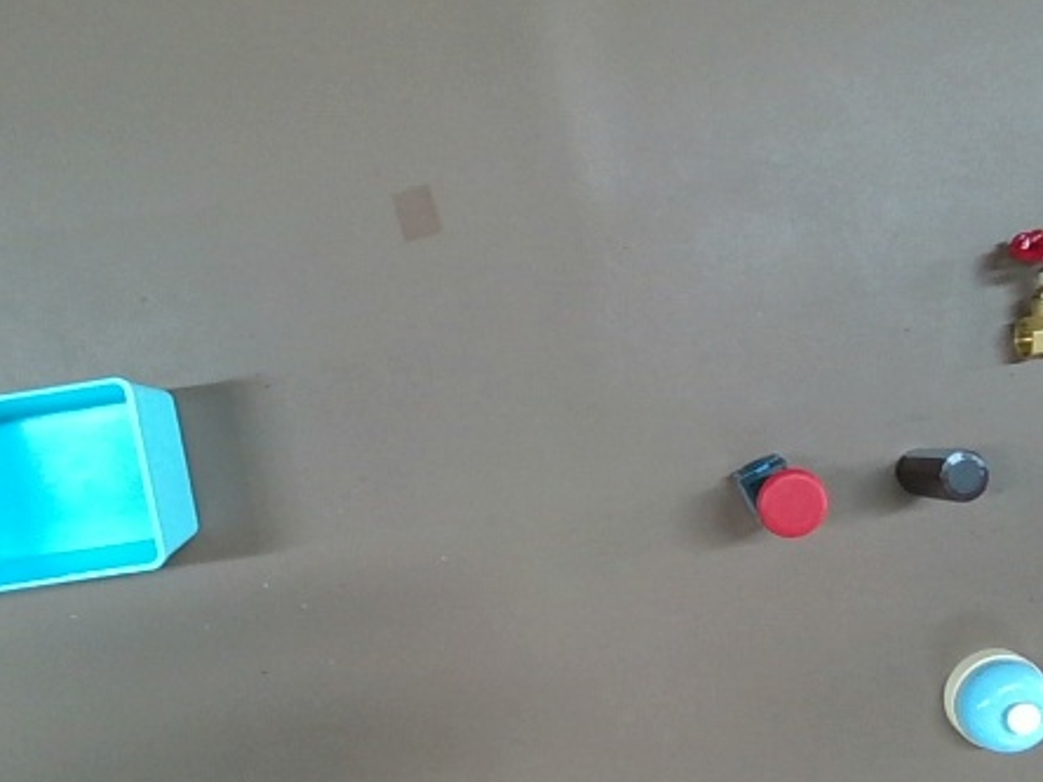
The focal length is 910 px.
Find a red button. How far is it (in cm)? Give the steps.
Location: (795, 496)
Edge pixels: (757, 502), (828, 502)
Apparent size = 828 - 757 = 71 px
Actual size ≈ 3.9 cm
Depth = focal length · actual size / apparent size = 910 · 3.9 / 71 = 50.0 cm
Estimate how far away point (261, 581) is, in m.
0.580
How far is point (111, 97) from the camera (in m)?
0.543
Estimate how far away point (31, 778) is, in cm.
59.5
